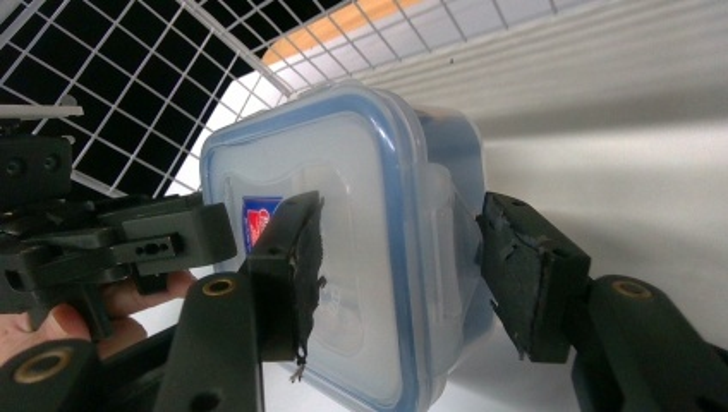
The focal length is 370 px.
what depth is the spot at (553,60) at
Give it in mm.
roughly 174mm
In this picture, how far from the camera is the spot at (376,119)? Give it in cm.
roughly 8.1cm
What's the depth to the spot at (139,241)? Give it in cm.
roughly 14.7cm
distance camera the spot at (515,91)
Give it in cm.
roughly 18.0cm
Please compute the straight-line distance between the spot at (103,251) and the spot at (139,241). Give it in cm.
roughly 1.4cm
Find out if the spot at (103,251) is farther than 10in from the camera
no
